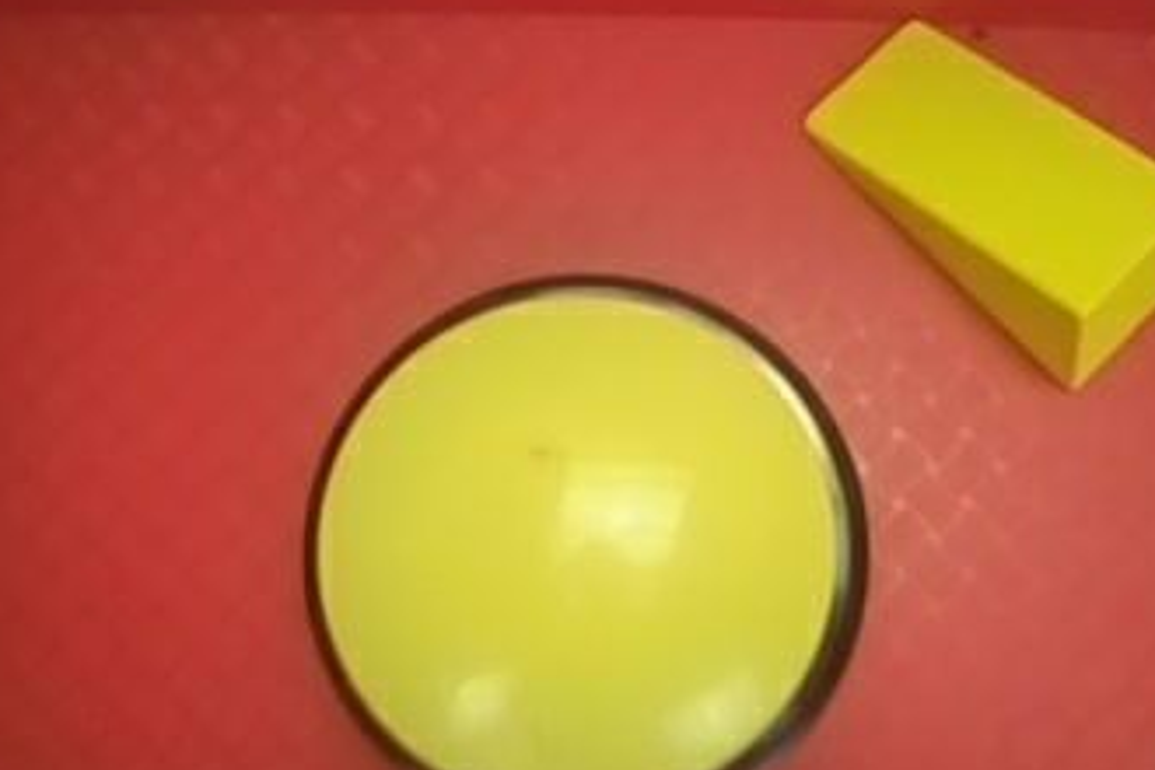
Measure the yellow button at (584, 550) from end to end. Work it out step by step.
Real span: about 7.5 cm
Edge pixels: (394, 361), (778, 744)
Span in pixels = sqrt((778 - 394)^2 + (744 - 361)^2) = 542 px
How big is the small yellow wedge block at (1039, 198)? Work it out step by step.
Real span: about 6.4 cm
Edge pixels: (887, 46), (1152, 310)
Span in pixels = sqrt((1152 - 887)^2 + (310 - 46)^2) = 374 px
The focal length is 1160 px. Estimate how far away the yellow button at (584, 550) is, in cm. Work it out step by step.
Distance = focal length * real span / span in pixels = 1160 * 7.5 / 542 = 16.1 cm
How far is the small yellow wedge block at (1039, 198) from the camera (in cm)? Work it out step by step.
Distance = focal length * real span / span in pixels = 1160 * 6.4 / 374 = 19.9 cm
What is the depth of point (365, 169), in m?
0.194
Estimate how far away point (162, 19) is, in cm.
19.4
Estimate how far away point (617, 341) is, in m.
0.160
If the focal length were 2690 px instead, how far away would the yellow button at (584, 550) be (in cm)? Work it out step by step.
Distance = focal length * real span / span in pixels = 2690 * 7.5 / 542 = 37.2 cm
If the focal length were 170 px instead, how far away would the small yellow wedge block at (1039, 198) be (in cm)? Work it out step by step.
Distance = focal length * real span / span in pixels = 170 * 6.4 / 374 = 2.9 cm
